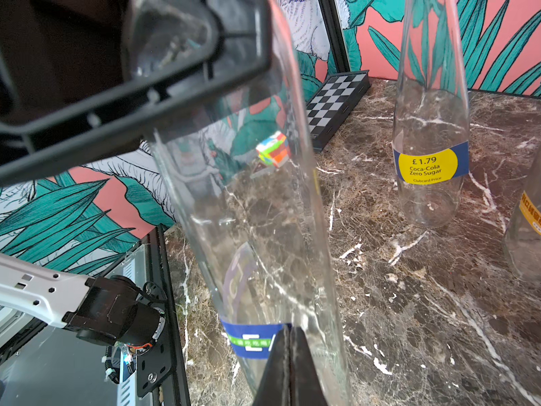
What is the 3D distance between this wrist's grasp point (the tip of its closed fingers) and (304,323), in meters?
0.009

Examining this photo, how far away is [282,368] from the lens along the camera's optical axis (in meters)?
0.069

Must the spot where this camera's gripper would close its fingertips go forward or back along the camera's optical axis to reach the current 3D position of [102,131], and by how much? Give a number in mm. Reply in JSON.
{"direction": "back", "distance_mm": 33}

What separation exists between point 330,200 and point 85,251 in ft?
2.156

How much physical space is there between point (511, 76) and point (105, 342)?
0.797 metres

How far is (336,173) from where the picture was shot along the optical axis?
1.529 feet

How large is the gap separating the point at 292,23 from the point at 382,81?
28.0 centimetres

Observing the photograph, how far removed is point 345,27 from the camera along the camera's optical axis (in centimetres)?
63.7

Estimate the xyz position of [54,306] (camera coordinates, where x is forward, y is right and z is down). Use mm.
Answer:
(316, -280, 126)

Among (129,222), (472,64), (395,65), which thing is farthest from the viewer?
(129,222)

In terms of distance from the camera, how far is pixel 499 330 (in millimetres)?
215

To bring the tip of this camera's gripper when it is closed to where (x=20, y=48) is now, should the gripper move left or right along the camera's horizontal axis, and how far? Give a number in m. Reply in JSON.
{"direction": "left", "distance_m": 0.065}

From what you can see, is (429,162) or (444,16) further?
(429,162)

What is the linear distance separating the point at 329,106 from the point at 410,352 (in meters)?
0.499

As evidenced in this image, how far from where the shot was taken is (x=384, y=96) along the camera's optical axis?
0.542 meters

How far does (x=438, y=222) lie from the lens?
29.5 cm

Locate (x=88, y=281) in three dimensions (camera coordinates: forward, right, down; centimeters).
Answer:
(34.8, -26.3, 10.6)

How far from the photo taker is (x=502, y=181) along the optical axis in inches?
11.72

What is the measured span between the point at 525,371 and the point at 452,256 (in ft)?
0.385

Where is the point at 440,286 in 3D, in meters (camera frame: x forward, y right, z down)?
(0.263, 0.211, 0.096)

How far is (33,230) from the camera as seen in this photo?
0.574 meters

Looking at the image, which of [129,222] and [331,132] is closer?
[331,132]

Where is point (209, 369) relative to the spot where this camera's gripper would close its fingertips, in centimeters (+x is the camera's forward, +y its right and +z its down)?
(25.6, -9.9, 18.5)

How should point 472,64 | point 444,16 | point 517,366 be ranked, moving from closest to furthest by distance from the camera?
1. point 444,16
2. point 517,366
3. point 472,64

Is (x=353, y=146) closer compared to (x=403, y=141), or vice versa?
(x=403, y=141)

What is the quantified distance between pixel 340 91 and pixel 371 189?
0.309 meters

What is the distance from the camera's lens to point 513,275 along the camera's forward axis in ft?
0.770
